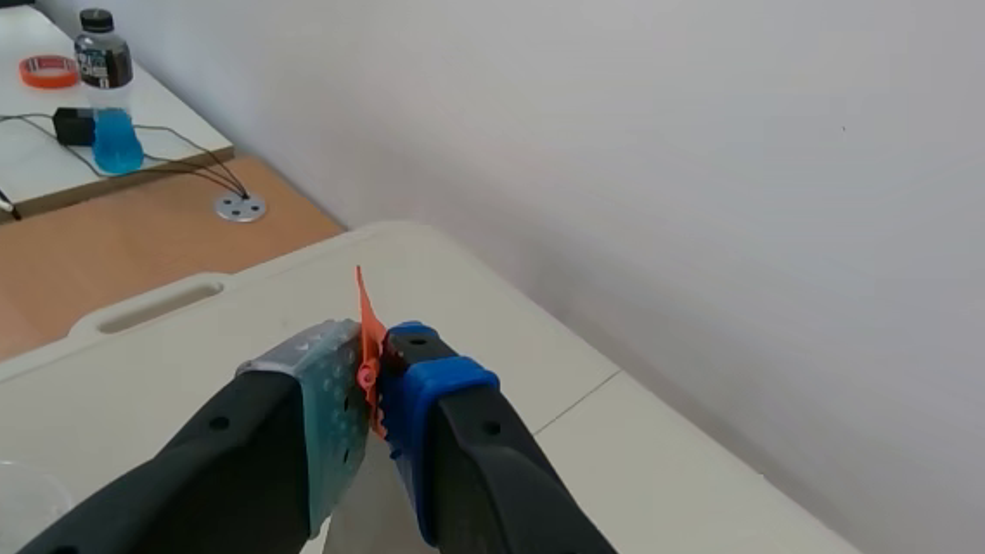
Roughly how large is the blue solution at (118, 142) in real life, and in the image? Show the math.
Actual span ≈ 9.0 cm
Edges: (118, 109), (118, 173)
Span in pixels = 173 − 109 = 64 px
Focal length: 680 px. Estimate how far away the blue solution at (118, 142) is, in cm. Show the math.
Depth = focal length × actual span / span in pixels = 680 × 9.0 / 64 = 95.6 cm
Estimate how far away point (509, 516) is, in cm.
7.2
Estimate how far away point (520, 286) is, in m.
0.809
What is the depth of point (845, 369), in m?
0.578
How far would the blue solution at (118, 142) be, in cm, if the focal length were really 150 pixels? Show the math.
Depth = focal length × actual span / span in pixels = 150 × 9.0 / 64 = 21.1 cm
